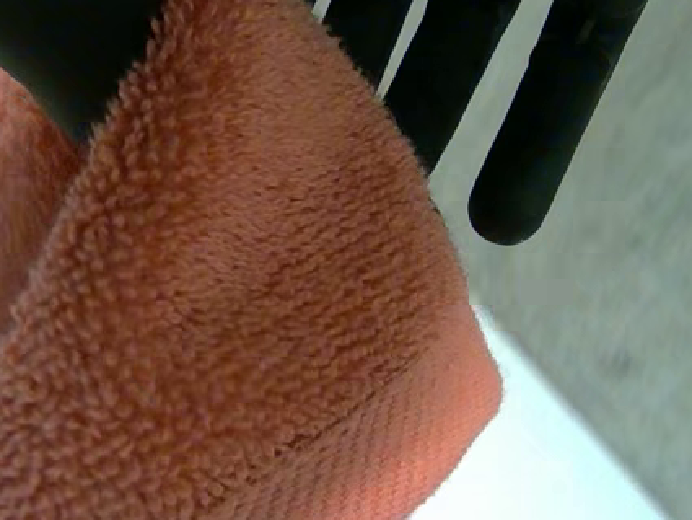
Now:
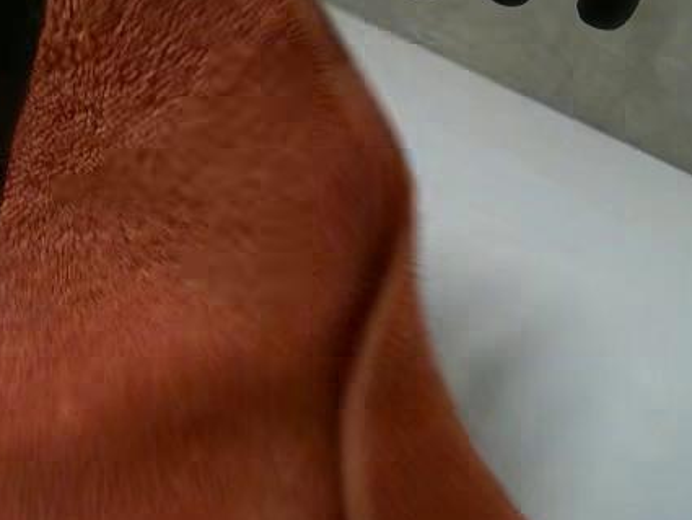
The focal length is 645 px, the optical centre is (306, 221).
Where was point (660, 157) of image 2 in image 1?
[494, 322]
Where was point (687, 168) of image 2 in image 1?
[509, 337]
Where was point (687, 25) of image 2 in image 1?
[539, 237]
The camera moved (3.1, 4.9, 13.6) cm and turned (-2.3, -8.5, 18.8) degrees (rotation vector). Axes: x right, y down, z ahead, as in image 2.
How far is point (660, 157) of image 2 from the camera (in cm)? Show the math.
Same point in image 1: (494, 322)
Lens distortion: small
Without the rotation = (494, 322) rotated by (2.3, 8.5, -18.8) degrees = (621, 216)
Parallax in y = 216 - 157 = 59 px
Pixels from centre = 216 - 221 = -5 px
Depth = (focal length * move down - pixels from centre * move ahead) / parallax = (645 * 4.9 - (-5) * 13.6) / 59 = (3160.5 - (-68)) / 59 = 3228.5 / 59 = 54.7 cm
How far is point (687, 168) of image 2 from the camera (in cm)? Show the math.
Same point in image 1: (509, 337)
Lens distortion: small
Without the rotation = (509, 337) rotated by (2.3, 8.5, -18.8) degrees = (642, 226)
Parallax in y = 226 - 168 = 58 px
Pixels from centre = 226 - 221 = 5 px
Depth = (focal length * move down - pixels from centre * move ahead) / parallax = (645 * 4.9 - 5 * 13.6) / 58 = (3160.5 - 68) / 58 = 3092.5 / 58 = 53.3 cm
